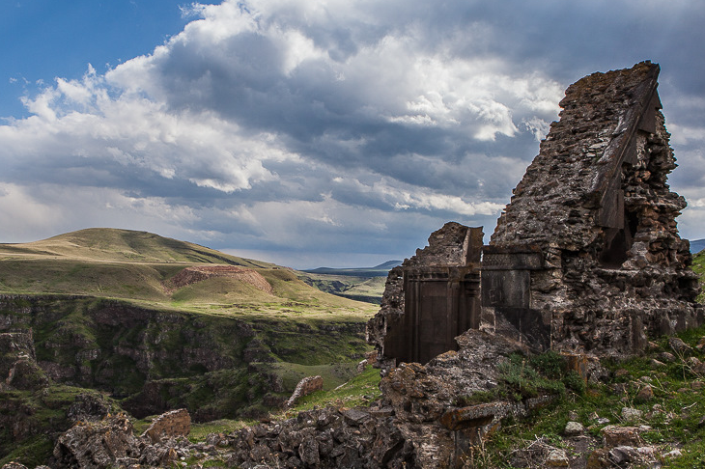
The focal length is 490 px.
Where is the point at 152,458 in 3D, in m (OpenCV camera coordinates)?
(-5.28, 5.92, 12.45)

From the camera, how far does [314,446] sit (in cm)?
967

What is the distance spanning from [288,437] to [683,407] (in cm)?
700

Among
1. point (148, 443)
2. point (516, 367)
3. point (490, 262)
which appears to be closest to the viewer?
point (516, 367)

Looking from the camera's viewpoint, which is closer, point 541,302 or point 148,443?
point 541,302

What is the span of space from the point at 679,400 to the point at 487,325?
3214 mm

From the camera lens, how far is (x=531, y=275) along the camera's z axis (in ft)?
31.8

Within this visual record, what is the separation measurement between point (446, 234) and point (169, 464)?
1232 cm

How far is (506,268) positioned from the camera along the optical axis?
9.88 metres

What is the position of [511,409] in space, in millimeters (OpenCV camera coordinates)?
(2331, 2611, 7518)

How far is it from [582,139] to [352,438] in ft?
27.0

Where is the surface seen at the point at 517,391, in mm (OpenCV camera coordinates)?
(2533, 2451, 7891)

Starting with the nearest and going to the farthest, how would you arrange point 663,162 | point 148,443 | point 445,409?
point 445,409 → point 663,162 → point 148,443

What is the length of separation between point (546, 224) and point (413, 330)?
6.26 metres

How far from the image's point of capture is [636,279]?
10402mm

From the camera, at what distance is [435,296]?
14989 millimetres

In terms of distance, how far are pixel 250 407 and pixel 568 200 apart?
7024cm

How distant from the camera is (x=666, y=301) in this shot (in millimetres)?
10692

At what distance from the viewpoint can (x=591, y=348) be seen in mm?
9401

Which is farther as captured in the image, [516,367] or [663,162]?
[663,162]

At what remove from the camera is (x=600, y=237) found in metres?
10.3

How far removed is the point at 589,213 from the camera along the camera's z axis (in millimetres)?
10197

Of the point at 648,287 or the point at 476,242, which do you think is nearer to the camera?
the point at 648,287
